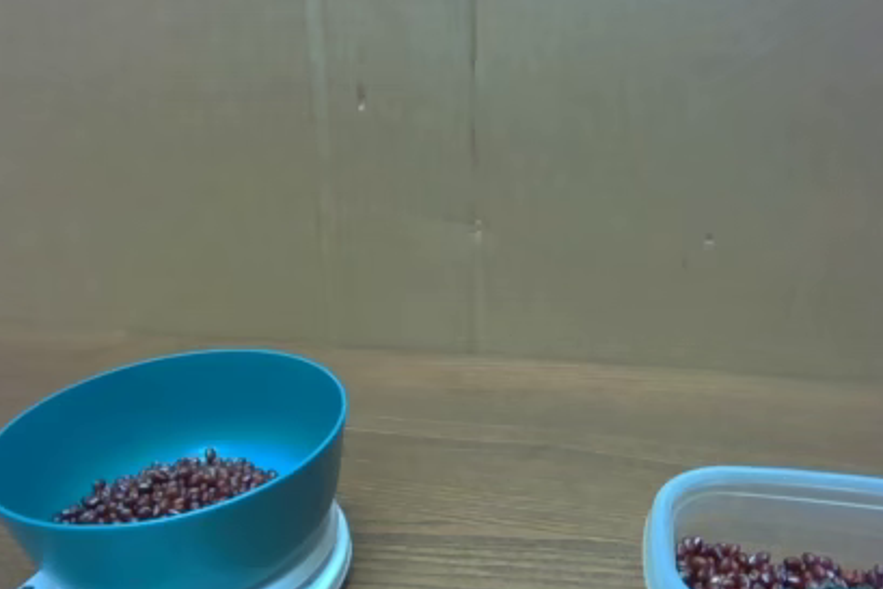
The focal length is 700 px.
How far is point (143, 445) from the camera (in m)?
0.40
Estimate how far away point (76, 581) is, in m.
0.28
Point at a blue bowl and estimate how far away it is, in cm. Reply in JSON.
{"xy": [247, 402], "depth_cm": 40.8}
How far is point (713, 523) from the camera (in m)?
0.33
